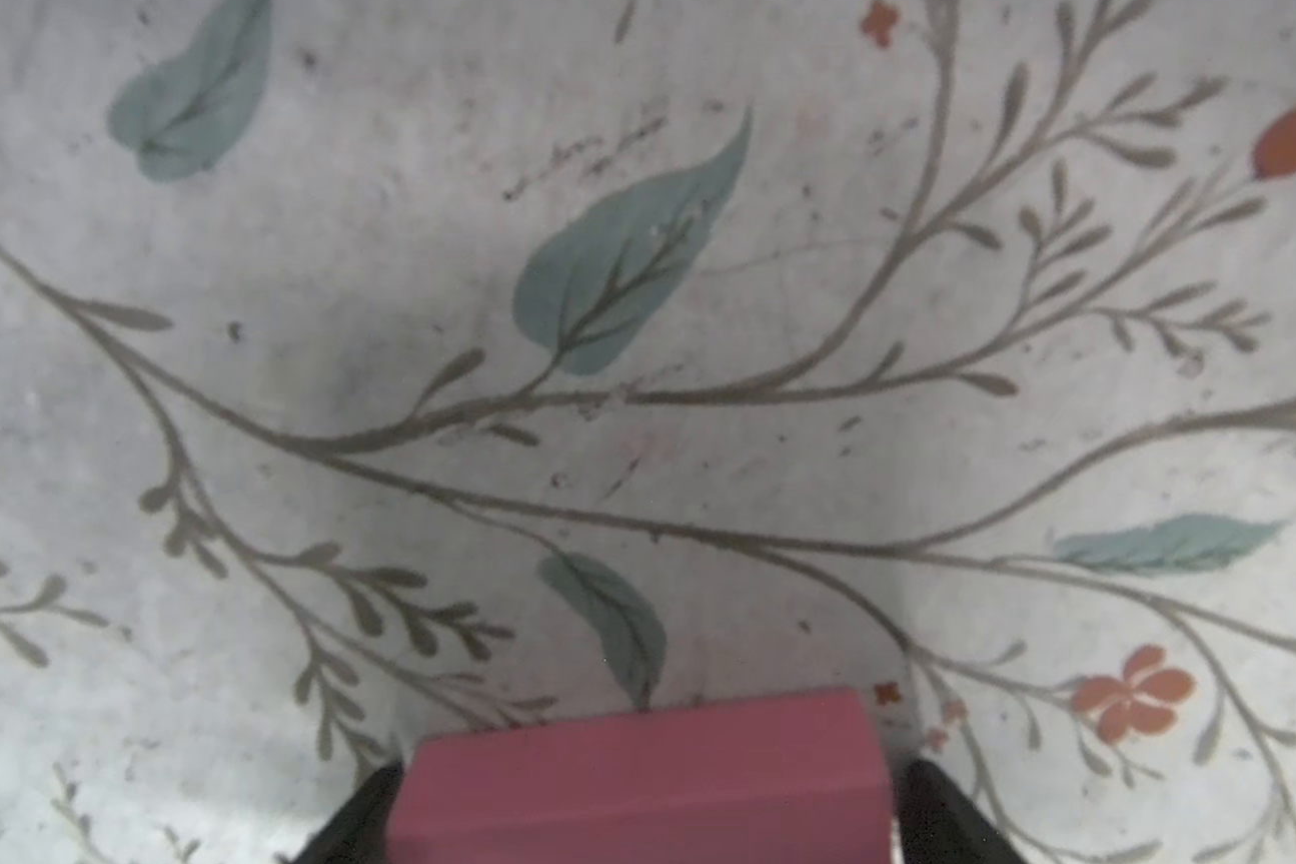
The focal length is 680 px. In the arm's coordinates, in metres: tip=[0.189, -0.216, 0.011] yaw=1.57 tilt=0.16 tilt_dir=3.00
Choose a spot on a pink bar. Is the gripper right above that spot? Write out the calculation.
Pink bar: pixel (642, 858)
Where the gripper would land: (648, 808)
Offset right in the image ≈ -0.001 m
Offset up in the image ≈ 0.005 m (measured parallel to the ground, though from here the point appears below the landing spot)
Image right, in the arm's axes = (cos(yaw), sin(yaw)) = (cos(1.57), sin(1.57)) = (0.001, 1.000)
Image up, in the arm's axes = (-sin(yaw), cos(yaw)) = (-1.000, 0.001)
Move = offset right × image right + offset up × image up = -0.001 × (0.001, 1.000) + 0.005 × (-1.000, 0.001) = (-0.005, -0.001) m
Goal = tip + move = (0.189, -0.216) + (-0.005, -0.001) = (0.184, -0.217) m
Length of the move = √((-0.005)² + (-0.001)²) = 0.005 m
Lined up (within 0.02 m)? 0.005 < 0.02, so yes
